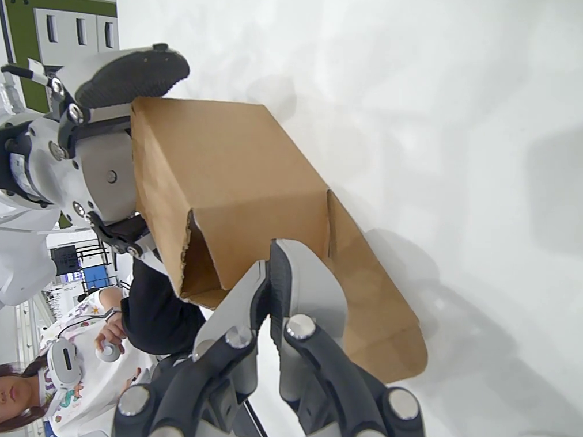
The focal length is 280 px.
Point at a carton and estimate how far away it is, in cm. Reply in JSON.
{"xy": [222, 181], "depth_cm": 12.8}
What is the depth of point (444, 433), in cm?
12.8
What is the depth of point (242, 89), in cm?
19.7
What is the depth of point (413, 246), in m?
0.121
